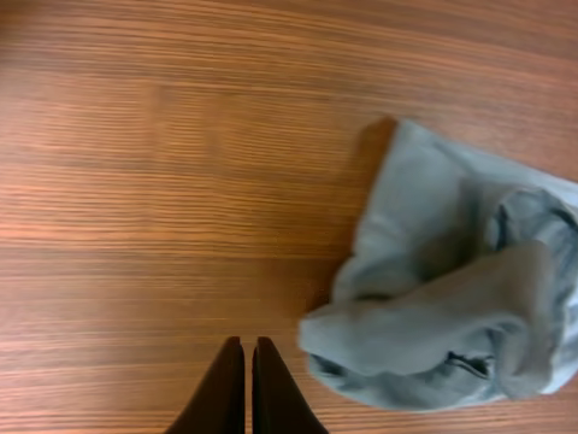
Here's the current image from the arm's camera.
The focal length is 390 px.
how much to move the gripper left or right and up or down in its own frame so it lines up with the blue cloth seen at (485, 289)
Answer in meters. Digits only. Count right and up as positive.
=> 0.144, -0.073
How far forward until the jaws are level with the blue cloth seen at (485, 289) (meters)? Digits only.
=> 0.126
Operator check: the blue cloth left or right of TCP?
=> right
